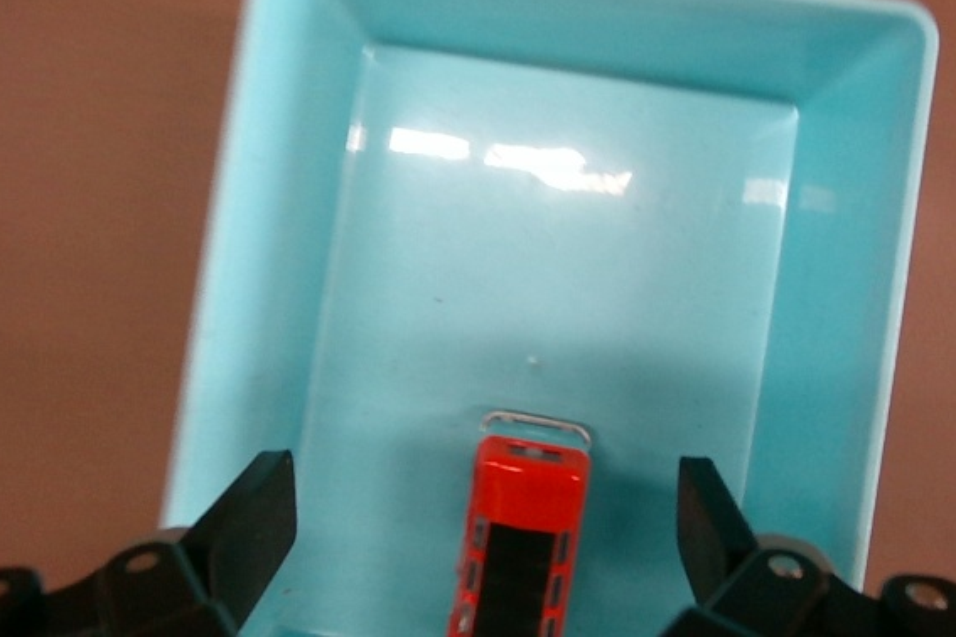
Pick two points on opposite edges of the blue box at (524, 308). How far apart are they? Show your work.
Real span ~ 24.2 cm
Edges: (204, 265), (894, 358)
Apparent span = sqrt((894 - 204)**2 + (358 - 265)**2) = 696 px
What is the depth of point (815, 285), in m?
0.279
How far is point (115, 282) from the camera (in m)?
0.328
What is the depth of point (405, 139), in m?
0.326
